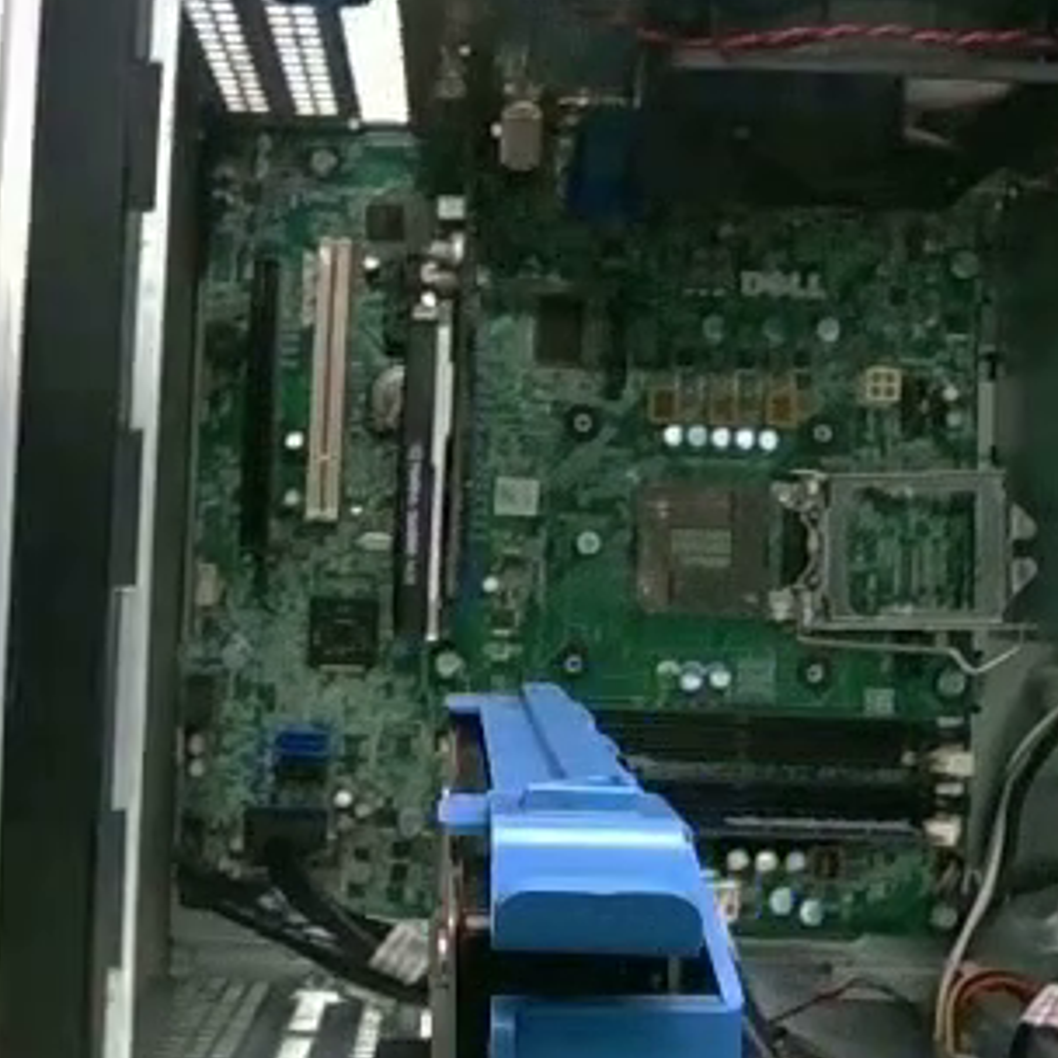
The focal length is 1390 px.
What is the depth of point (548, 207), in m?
0.434
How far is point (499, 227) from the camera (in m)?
0.433
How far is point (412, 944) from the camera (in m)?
0.352
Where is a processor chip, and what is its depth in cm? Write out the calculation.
Location: (704, 530)
Opposite edges: (704, 482), (704, 614)
Size in the image = 614 - 482 = 132 px
True size ~ 4.1 cm
Distance from the camera = focal length * true size / size in the image = 1390 * 4.1 / 132 = 43.2 cm
